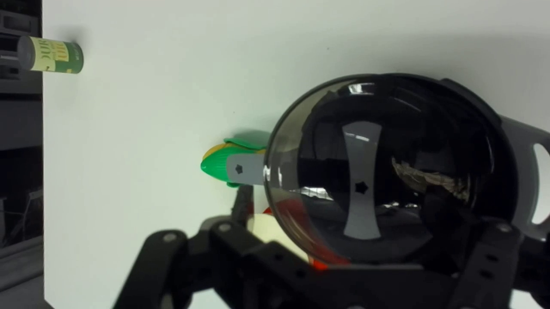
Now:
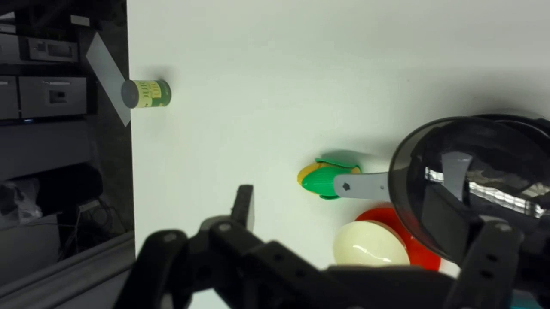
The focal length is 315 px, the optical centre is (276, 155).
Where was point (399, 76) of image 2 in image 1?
[318, 43]
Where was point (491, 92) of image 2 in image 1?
[414, 66]
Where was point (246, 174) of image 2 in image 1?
[156, 157]
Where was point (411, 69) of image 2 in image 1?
[330, 35]
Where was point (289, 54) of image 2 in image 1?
[204, 14]
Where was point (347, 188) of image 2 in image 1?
[240, 171]
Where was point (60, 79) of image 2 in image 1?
[15, 54]
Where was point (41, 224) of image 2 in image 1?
out of view
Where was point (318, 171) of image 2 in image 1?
[220, 152]
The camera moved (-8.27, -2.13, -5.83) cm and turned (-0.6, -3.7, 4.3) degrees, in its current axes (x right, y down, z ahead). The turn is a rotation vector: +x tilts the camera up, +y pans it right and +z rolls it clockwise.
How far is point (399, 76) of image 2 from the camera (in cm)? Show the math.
In image 1: (318, 43)
Lens distortion: small
Without the rotation = (318, 43) rotated by (0.6, 3.7, -4.3) degrees = (330, 34)
Shift in x = 330 - 399 = -69 px
Pixels from centre = 330 - 276 = 54 px
Depth = (focal length * move right - pixels from centre * move ahead) / shift = (315 * (-8.27) - 54 * (-5.83)) / (-69) = (-2605.05 - (-314.82)) / (-69) = -2290.23 / (-69) = 33.2 cm
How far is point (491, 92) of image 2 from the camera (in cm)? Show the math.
In image 1: (414, 66)
Lens distortion: small
Without the rotation = (414, 66) rotated by (0.6, 3.7, -4.3) degrees = (432, 48)
Shift in x = 432 - 491 = -59 px
Pixels from centre = 432 - 276 = 156 px
Depth = (focal length * move right - pixels from centre * move ahead) / shift = (315 * (-8.27) - 156 * (-5.83)) / (-59) = (-2605.05 - (-909.48)) / (-59) = -1695.57 / (-59) = 28.7 cm
